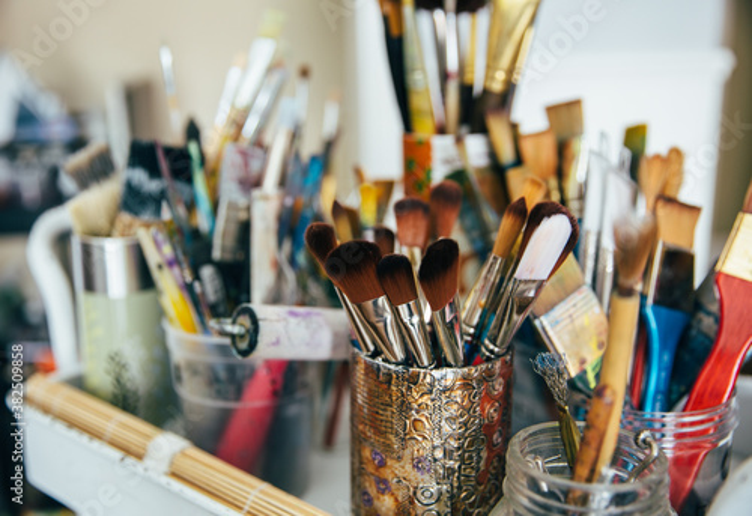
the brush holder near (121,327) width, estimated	7 cm
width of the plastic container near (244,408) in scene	9 cm
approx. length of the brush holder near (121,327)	16 cm
